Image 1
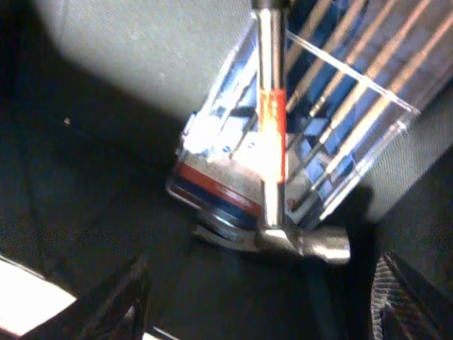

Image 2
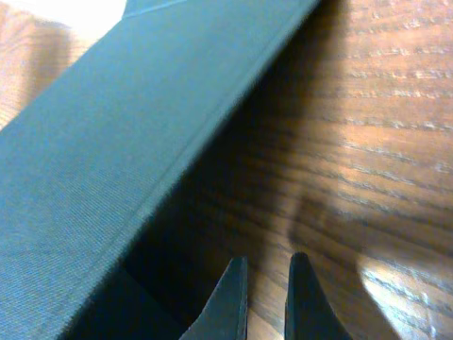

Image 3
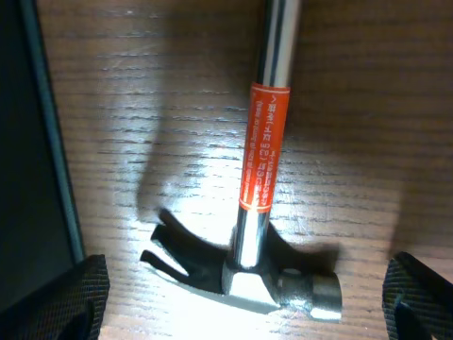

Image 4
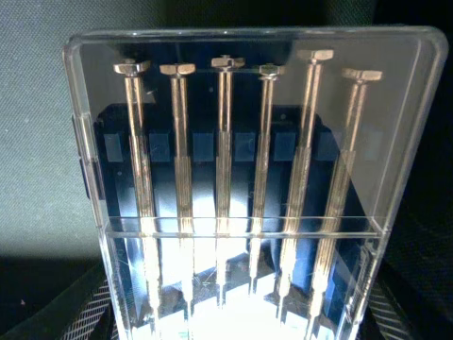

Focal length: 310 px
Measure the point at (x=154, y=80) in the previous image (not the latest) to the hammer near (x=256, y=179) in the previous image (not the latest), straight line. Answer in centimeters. 4.2
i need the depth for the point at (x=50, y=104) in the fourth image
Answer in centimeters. 11.9
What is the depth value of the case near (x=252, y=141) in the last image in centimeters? 6.8
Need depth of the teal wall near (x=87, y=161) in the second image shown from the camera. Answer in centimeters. 11.3
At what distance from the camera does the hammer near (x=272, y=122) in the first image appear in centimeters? 11.0
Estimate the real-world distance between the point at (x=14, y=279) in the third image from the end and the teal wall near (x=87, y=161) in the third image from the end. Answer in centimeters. 4.2
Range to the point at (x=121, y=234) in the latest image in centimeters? 7.3
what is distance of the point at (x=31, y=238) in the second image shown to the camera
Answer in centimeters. 9.8
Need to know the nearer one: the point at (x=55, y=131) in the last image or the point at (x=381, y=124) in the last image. point at (x=381, y=124) in the last image
